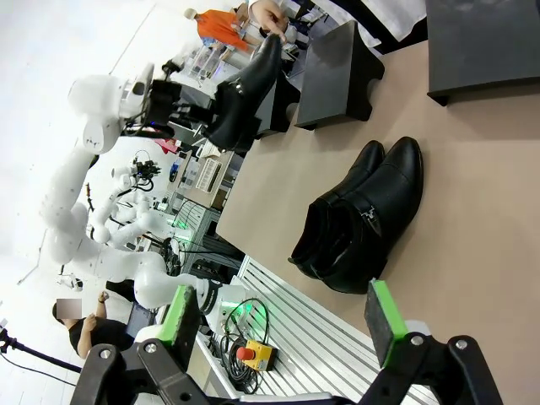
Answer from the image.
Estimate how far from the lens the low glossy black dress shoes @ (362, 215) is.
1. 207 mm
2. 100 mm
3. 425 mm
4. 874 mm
3.
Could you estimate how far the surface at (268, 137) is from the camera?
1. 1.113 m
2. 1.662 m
1.
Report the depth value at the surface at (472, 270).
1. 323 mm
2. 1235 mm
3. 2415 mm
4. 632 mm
1.
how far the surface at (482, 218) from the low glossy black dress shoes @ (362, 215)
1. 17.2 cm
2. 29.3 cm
1.
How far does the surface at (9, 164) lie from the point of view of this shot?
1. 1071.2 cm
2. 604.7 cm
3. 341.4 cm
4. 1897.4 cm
3.
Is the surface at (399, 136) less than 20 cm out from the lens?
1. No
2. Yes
1.
